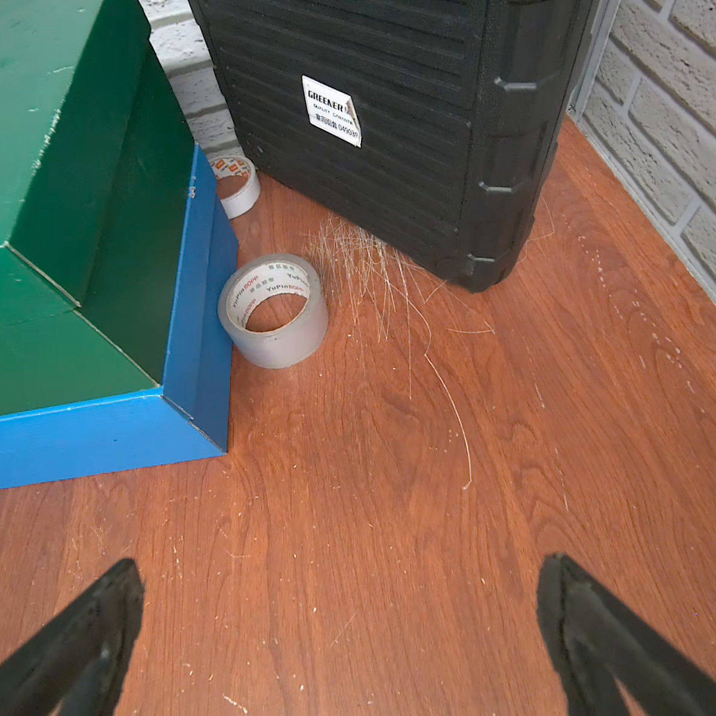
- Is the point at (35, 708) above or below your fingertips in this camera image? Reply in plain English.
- In the camera image, the point at (35, 708) is below the fingertips.
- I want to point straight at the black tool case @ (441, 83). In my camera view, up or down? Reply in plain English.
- Needs to go up.
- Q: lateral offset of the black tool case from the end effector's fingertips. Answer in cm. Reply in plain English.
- Should be 5.7 centimeters to the right.
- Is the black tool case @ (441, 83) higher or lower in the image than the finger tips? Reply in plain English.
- The black tool case @ (441, 83) is higher in the image.
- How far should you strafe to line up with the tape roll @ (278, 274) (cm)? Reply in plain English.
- 7.3 centimeters to the left, more or less.
